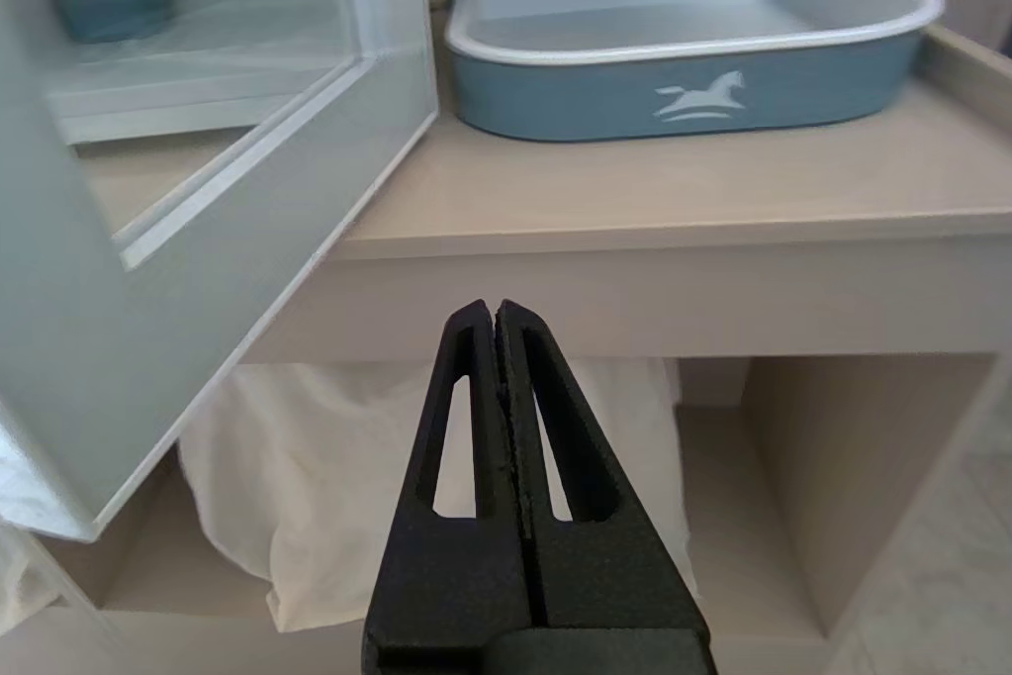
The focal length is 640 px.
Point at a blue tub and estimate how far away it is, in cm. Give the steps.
Location: (581, 70)
Edge pixels: (455, 70), (909, 70)
Span in pixels = 909 - 455 = 454 px
True span ~ 31.2 cm
Depth = focal length * true span / span in pixels = 640 * 31.2 / 454 = 44.0 cm
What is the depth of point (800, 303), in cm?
39.1
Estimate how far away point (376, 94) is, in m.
0.395
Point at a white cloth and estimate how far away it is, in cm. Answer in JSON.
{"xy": [295, 443], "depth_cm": 65.7}
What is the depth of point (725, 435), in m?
0.851
